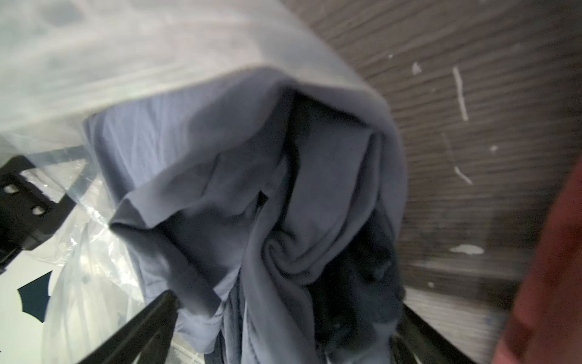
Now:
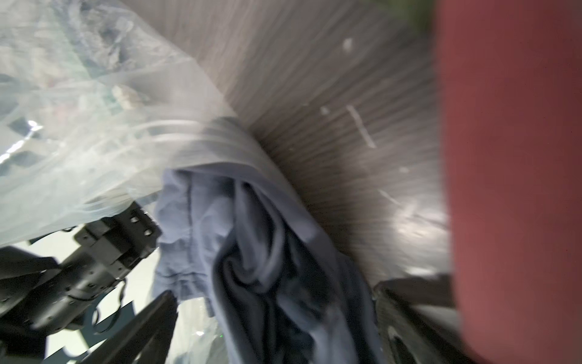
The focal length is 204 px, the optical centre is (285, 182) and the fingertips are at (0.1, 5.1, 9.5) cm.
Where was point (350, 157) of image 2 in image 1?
[430, 128]
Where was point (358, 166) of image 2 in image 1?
[438, 139]
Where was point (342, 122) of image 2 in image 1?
[436, 85]
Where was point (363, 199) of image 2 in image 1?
[428, 176]
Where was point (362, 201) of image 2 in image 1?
[426, 178]
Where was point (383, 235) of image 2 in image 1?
[436, 214]
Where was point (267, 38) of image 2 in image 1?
out of view
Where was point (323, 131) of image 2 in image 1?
[403, 94]
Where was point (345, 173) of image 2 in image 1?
[415, 146]
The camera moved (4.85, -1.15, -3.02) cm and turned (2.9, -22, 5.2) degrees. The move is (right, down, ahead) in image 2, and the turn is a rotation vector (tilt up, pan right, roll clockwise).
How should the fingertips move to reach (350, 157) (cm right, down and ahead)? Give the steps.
In image 1: (430, 128)
Lens distortion: small
With the camera's turn undone = (430, 128) rotated by (-2.9, 22, -5.2) degrees = (589, 92)
Shift in x = 589 - 350 = 239 px
Pixels from centre = 589 - 285 = 304 px
Depth = (focal length · move right - pixels from centre · move ahead) / shift = (204 · 4.85 - 304 · (-3.02)) / 239 = (989.4 - (-918.08)) / 239 = 1907.48 / 239 = 8.0 cm
Right of the camera = (x - centre x) · depth / focal length = (350 - 285) · 8.0 / 204 = 2.5 cm
Down from the camera = (y - centre y) · depth / focal length = (157 - 182) · 8.0 / 204 = -1.0 cm
Offset = (right, down, depth) - fingertips = (2.5, -1.0, 8.0) - (0.1, 5.1, 9.5) = (2.4, -6.1, -1.5) cm
Would closing now pinch that exact spot? no
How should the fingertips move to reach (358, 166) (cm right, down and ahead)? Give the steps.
In image 1: (438, 139)
Lens distortion: small
With the camera's turn undone = (438, 139) rotated by (-2.9, 22, -5.2) degrees = (610, 105)
Shift in x = 610 - 358 = 252 px
Pixels from centre = 610 - 285 = 325 px
Depth = (focal length · move right - pixels from centre · move ahead) / shift = (204 · 4.85 - 325 · (-3.02)) / 252 = (989.4 - (-981.5)) / 252 = 1970.9 / 252 = 7.8 cm
Right of the camera = (x - centre x) · depth / focal length = (358 - 285) · 7.8 / 204 = 2.8 cm
Down from the camera = (y - centre y) · depth / focal length = (166 - 182) · 7.8 / 204 = -0.6 cm
Offset = (right, down, depth) - fingertips = (2.8, -0.6, 7.8) - (0.1, 5.1, 9.5) = (2.7, -5.7, -1.7) cm
Would closing now pinch that exact spot? no
